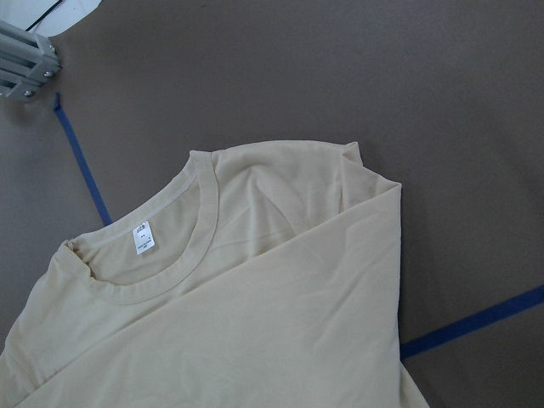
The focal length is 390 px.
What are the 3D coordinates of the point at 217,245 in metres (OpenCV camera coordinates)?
(-0.047, 0.036, 0.333)

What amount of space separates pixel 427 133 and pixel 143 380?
0.32 m

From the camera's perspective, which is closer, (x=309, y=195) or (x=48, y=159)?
(x=309, y=195)

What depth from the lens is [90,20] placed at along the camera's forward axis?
0.39m

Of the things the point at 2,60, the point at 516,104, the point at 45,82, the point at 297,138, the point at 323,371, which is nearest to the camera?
the point at 516,104

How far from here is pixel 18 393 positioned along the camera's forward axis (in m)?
0.42

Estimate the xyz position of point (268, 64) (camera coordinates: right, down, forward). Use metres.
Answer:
(-0.004, -0.112, 0.318)

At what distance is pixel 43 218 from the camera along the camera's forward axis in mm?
412

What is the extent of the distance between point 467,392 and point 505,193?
13.4 cm

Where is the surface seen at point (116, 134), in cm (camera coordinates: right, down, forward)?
(-14.9, -6.5, 37.6)

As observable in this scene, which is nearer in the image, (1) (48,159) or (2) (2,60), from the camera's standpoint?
(2) (2,60)

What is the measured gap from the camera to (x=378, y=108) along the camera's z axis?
11.23 inches

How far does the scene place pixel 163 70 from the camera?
1.171ft

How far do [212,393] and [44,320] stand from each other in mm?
210

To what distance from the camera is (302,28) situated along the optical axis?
30.8cm

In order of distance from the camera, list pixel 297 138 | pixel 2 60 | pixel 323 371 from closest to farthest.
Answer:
pixel 323 371 < pixel 297 138 < pixel 2 60

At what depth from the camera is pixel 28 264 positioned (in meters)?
0.42

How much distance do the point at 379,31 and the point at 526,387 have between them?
0.848 ft

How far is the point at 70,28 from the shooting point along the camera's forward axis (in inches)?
15.70

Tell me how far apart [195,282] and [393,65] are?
0.23m

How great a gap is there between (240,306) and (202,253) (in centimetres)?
5.6

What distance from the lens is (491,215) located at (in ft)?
0.84

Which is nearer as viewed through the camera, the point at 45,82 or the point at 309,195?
the point at 309,195
